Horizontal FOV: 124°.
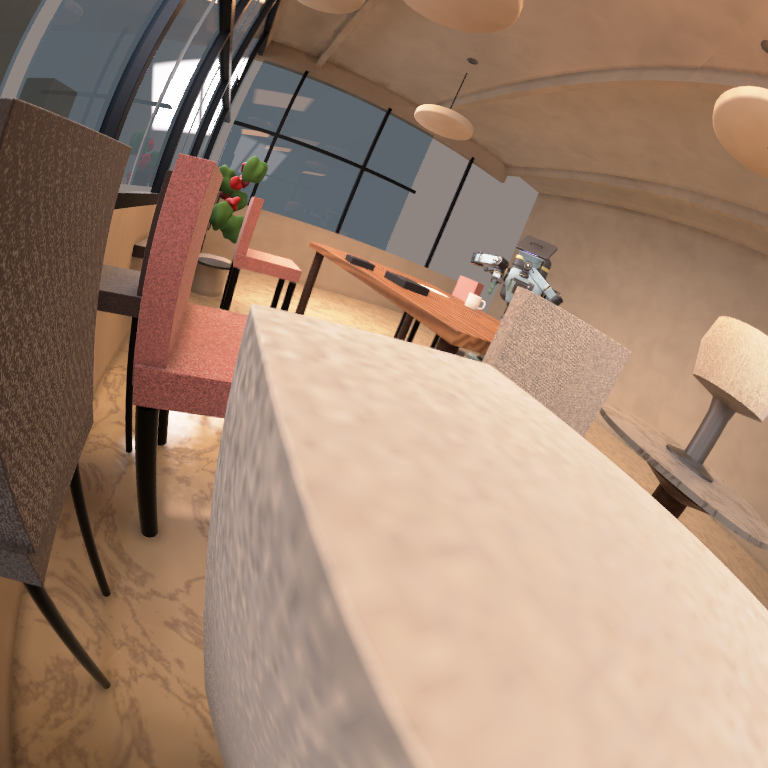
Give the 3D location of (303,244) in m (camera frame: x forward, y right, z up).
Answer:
(4.557, -1.115, 1.933)

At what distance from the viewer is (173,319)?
1.884 feet

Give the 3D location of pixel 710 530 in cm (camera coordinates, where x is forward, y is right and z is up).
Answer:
(233.9, 341.2, -153.1)

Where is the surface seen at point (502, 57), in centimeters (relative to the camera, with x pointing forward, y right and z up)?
(218.3, 111.5, 307.3)

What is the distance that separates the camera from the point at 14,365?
162 millimetres

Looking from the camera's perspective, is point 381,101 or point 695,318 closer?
point 695,318

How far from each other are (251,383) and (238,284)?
3910 millimetres

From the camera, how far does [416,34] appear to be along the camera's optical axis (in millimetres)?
2257

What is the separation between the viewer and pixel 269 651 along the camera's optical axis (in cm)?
6.9

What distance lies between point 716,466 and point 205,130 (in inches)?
241.59

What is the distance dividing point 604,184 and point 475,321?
4049 millimetres

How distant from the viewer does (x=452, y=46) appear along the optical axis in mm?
2295

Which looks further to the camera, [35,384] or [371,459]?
[35,384]

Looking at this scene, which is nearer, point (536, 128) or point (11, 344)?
point (11, 344)

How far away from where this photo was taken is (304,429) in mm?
79

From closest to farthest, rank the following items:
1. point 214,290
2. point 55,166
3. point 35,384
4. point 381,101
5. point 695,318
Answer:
point 55,166, point 35,384, point 214,290, point 695,318, point 381,101

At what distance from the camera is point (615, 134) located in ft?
8.213

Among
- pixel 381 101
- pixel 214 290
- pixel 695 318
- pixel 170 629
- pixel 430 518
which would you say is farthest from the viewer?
pixel 381 101

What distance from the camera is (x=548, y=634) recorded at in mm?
46

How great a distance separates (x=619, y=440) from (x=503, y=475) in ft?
16.650

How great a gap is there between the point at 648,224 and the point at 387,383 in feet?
19.118

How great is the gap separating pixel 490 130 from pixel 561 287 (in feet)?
8.945

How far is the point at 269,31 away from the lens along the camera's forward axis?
230.2 cm
